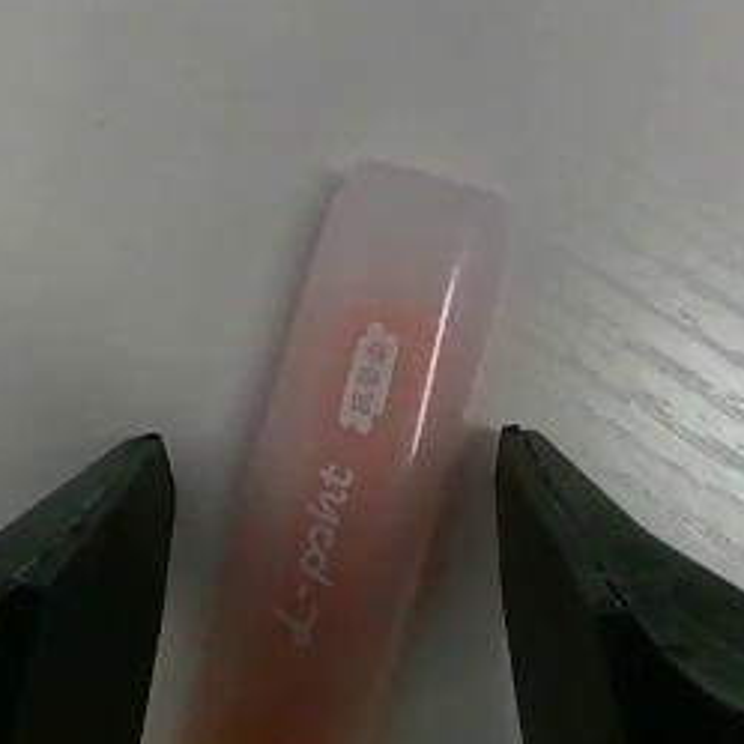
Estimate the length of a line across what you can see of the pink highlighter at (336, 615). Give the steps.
Actual size ≈ 2.2 cm
Edges: (224, 583), (403, 634)
Apparent size = sqrt((403 - 224)^2 + (634 - 583)^2) = 186 px
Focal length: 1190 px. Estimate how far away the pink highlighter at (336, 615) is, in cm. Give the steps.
Distance = focal length * actual size / apparent size = 1190 * 2.2 / 186 = 14.1 cm
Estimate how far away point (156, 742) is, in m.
0.143
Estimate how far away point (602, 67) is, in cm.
15.5
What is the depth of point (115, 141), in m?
0.153
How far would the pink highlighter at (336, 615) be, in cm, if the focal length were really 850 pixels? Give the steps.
Distance = focal length * actual size / apparent size = 850 * 2.2 / 186 = 10.1 cm
